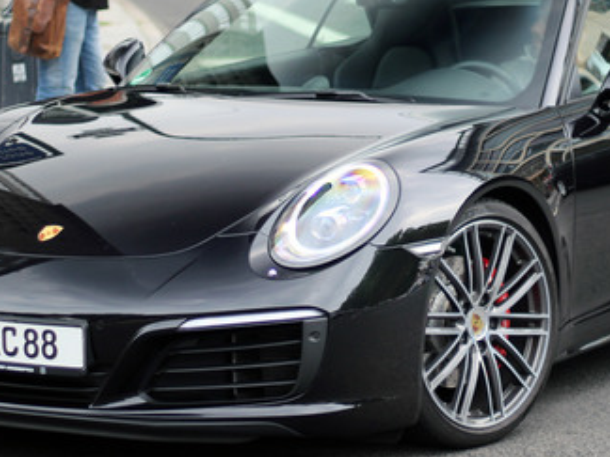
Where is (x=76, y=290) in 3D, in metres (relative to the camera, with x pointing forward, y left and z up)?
(4.93, 0.53, -0.14)

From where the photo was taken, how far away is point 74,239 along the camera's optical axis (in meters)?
5.08

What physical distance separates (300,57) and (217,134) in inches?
28.6

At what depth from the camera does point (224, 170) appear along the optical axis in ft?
17.3

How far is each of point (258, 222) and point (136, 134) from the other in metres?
0.70

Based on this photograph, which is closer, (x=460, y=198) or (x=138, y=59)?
(x=460, y=198)

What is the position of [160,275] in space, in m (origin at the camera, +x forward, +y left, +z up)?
(4.93, 0.33, -0.11)

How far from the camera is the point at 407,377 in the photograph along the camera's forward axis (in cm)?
504

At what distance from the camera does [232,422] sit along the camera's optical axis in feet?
16.1

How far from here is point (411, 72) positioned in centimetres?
603

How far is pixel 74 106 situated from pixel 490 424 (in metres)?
1.56

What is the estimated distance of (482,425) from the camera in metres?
5.31

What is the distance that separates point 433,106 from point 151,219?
1.03 meters

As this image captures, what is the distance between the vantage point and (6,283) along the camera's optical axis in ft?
16.4

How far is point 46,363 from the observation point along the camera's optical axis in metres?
4.94

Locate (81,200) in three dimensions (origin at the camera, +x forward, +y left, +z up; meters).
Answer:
(5.23, 0.54, 0.07)

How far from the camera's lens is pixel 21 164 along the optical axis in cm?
552

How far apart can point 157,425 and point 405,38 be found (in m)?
1.69

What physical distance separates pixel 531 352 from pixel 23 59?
498 cm

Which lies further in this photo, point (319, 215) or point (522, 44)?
point (522, 44)

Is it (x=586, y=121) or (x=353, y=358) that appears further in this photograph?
(x=586, y=121)
